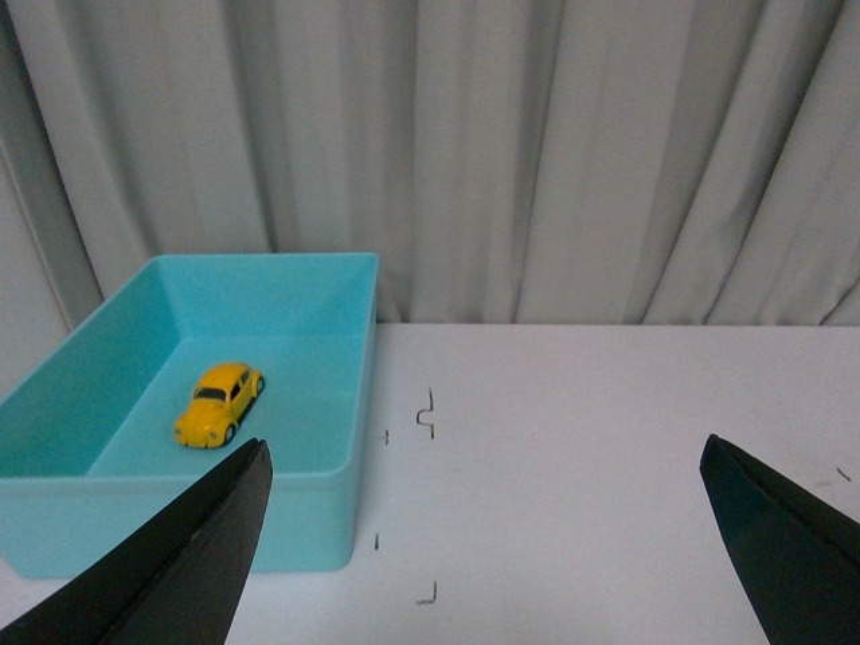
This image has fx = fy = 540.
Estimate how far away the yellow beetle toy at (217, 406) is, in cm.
46.1
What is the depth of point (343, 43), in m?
0.460
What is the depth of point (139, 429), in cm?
47.9
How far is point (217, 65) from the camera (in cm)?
45.3
